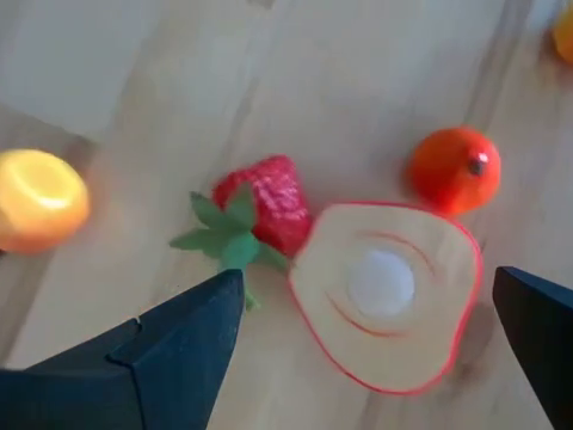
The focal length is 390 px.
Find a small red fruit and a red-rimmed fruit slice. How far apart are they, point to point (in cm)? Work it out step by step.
Small red fruit: at (455, 166), depth ≈ 12.3 cm
Red-rimmed fruit slice: at (386, 272), depth ≈ 11.4 cm
Gap across the image ≈ 4.0 cm
Depth gap = 12.3 - 11.4 = 0.9 cm
Total distance = sqrt(gap across the image^2 + depth gap^2) = sqrt(4.0^2 + 0.9^2) = 4.1 cm
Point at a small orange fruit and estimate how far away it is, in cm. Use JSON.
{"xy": [25, 192], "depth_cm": 11.2}
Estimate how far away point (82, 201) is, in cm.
12.5
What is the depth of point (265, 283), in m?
0.14
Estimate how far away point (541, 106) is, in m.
0.15
